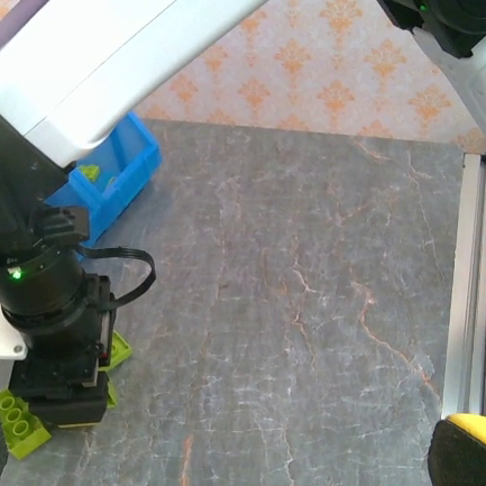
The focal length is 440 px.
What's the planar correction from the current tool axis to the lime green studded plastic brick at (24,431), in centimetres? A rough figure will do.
17 centimetres to the left; 22 centimetres down
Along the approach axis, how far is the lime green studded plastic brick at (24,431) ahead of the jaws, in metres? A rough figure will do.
Around 0.21 metres
